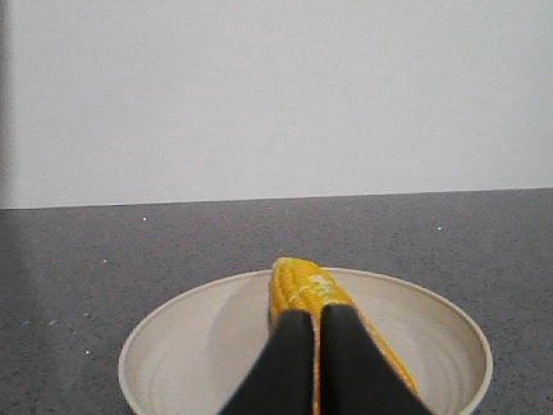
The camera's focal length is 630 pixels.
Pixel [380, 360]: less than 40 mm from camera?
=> no
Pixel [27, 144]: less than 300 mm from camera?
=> no
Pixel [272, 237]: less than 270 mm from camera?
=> no
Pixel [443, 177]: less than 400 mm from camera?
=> no
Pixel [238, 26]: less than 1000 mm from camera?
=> yes
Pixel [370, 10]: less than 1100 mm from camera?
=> yes
